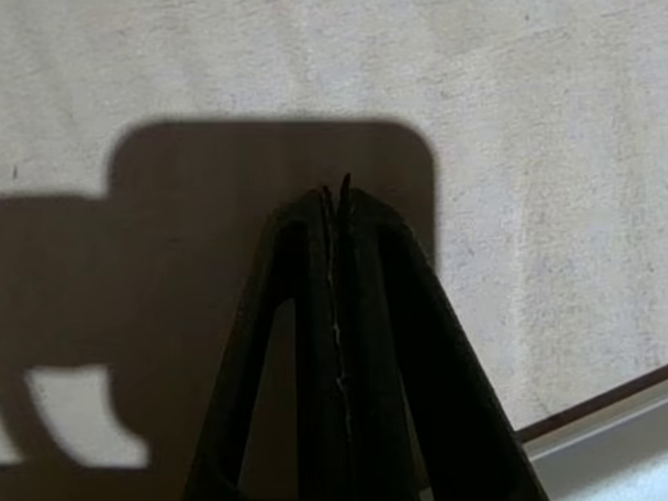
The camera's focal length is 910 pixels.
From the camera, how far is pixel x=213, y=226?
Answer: Roughly 5.0 in
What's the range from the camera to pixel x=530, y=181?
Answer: Roughly 5.0 in
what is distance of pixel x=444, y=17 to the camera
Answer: Roughly 5.0 in
